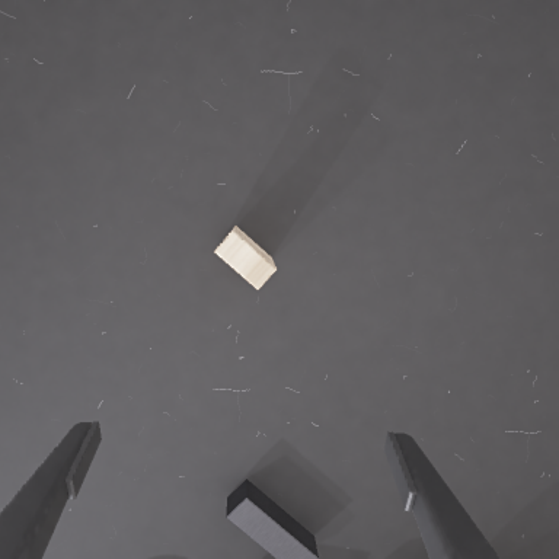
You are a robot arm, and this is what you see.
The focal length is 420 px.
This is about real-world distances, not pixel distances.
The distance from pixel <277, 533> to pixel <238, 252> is 23.1 cm.
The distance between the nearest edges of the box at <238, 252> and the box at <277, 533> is 17.2 cm.
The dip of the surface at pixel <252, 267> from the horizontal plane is 0°.
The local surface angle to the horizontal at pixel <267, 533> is 0°.
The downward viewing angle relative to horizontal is 79°.
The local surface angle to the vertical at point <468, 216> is 90°.
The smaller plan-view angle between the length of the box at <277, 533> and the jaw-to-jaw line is 41°.
